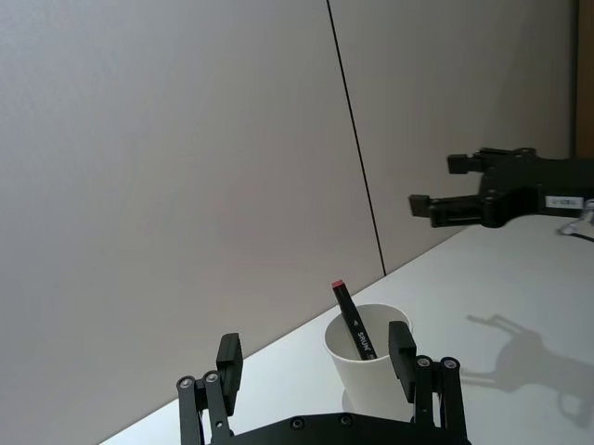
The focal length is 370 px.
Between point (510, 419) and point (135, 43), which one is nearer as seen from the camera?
point (510, 419)

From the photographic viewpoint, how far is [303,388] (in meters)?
0.45

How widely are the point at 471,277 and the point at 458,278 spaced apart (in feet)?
0.06

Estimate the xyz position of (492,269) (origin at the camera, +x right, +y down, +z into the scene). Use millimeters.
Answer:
(306, 83, 574)

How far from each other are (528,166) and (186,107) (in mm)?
359

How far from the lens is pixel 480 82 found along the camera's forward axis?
0.66 meters

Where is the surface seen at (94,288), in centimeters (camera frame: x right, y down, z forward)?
(-23.8, 8.4, 42.3)

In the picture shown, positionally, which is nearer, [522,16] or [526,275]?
[526,275]

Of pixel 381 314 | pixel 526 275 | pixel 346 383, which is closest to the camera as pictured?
pixel 346 383

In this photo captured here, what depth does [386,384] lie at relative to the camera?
322mm

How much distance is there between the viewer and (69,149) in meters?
0.39

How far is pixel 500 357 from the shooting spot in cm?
41.7

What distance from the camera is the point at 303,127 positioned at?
513 mm

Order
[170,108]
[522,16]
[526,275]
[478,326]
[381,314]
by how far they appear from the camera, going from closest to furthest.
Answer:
[381,314], [170,108], [478,326], [526,275], [522,16]

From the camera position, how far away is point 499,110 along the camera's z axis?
2.316 ft

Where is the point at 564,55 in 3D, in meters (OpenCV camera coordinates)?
(0.563, -0.343, 0.767)

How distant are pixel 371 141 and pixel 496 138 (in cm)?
31.2

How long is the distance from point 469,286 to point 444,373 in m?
0.45

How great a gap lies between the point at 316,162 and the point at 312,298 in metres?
0.21

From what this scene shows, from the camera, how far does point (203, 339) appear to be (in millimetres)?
500

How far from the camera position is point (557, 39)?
74.6 centimetres

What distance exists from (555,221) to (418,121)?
1.062ft

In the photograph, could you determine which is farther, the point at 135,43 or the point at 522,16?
the point at 522,16
